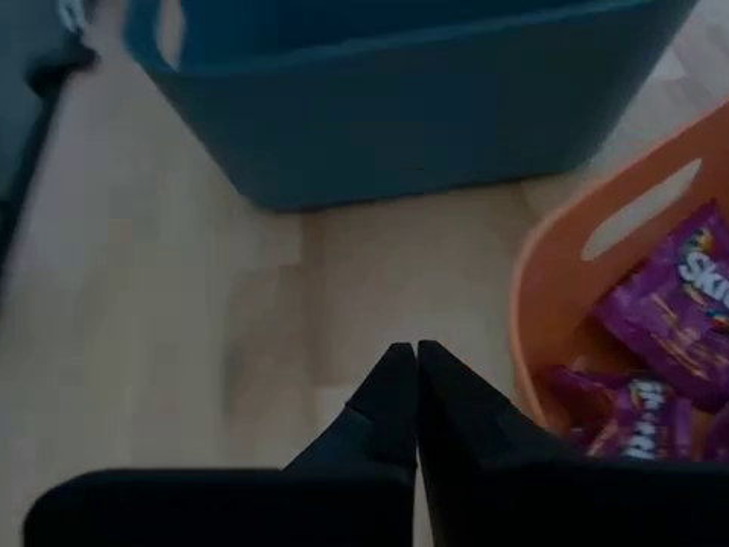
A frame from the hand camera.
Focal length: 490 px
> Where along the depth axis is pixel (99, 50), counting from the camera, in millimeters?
approx. 438 mm
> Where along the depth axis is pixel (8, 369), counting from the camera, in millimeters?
approx. 274 mm
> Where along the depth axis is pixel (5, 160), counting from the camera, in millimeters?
approx. 372 mm
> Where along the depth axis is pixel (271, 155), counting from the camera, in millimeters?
approx. 256 mm
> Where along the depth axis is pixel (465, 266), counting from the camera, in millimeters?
approx. 279 mm
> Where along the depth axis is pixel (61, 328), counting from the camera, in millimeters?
approx. 285 mm
